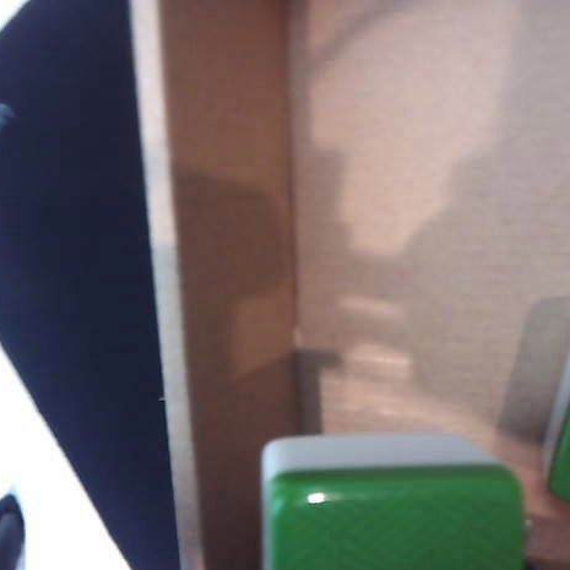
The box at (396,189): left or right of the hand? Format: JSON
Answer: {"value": "right"}
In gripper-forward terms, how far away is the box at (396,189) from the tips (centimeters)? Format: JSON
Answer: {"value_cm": 7.4}
